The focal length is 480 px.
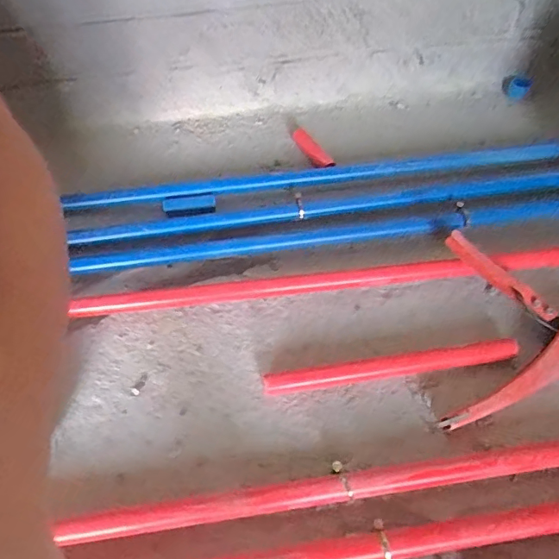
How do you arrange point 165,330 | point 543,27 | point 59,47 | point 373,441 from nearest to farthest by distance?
point 373,441 → point 165,330 → point 59,47 → point 543,27

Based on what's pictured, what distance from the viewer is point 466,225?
1.800 feet

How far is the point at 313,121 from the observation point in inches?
27.84

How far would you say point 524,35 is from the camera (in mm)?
676

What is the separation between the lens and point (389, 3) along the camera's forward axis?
57.8 centimetres

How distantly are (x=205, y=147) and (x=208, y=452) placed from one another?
423mm

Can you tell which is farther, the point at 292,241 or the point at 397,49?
the point at 397,49

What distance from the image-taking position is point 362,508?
1.305ft

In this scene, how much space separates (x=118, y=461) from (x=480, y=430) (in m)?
0.32

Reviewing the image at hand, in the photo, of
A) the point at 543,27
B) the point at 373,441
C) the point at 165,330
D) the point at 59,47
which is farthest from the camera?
the point at 543,27

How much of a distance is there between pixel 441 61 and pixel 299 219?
0.32 m

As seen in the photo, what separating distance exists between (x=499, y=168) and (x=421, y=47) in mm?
195

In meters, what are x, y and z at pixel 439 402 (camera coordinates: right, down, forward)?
(0.151, 0.116, 0.454)

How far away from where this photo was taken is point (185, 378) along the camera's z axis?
0.47m

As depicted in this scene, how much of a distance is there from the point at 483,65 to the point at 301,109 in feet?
0.90

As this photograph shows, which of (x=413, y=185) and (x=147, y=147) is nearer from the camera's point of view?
(x=413, y=185)

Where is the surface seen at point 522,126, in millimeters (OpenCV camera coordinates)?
(357, -225, 709)

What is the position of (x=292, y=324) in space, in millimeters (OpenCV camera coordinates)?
(14, 47, 502)

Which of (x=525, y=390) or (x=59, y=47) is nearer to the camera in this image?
(x=525, y=390)

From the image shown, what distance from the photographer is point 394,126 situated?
716mm

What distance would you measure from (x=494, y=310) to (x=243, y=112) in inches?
17.01

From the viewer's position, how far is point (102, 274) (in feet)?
1.80

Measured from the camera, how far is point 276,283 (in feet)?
1.63
